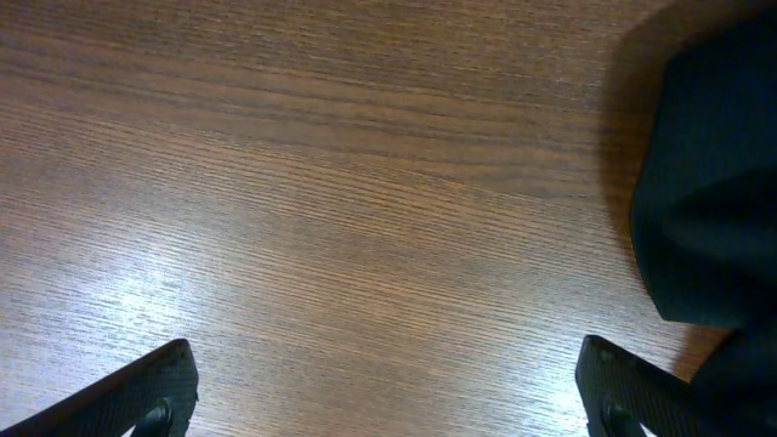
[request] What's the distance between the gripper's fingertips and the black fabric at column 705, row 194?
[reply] 148 mm
